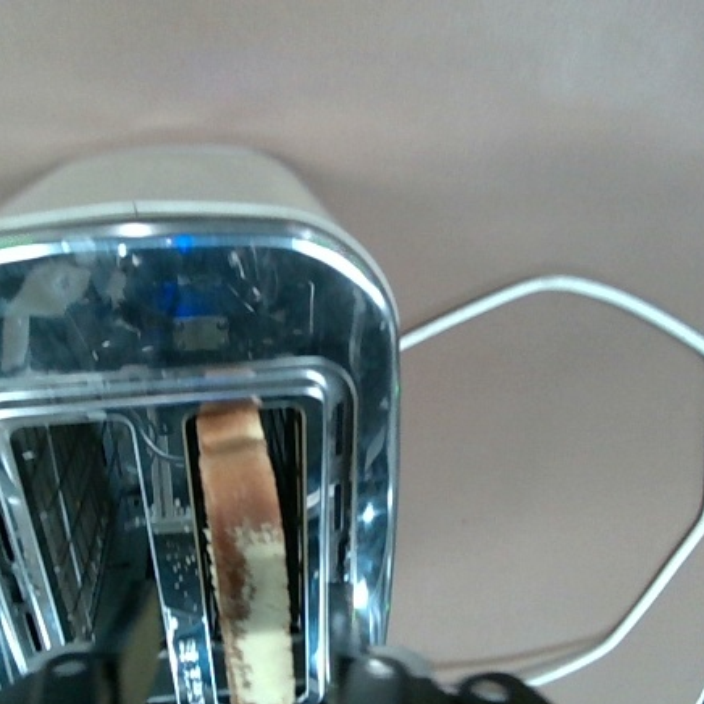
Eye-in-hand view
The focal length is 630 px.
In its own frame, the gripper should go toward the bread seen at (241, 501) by 2mm left and 27mm up.
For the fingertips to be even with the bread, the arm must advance 14mm.
